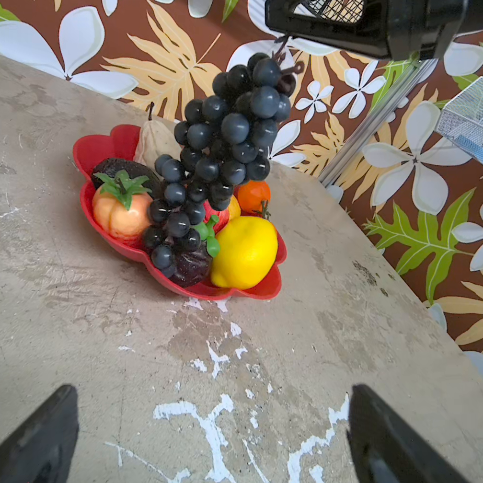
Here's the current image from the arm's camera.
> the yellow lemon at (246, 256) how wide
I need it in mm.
58 millimeters
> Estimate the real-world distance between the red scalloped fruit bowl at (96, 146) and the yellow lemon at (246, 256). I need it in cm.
18.7 centimeters
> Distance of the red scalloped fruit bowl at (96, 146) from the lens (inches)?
13.2 inches
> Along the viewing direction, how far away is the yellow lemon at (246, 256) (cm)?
31.2 centimeters
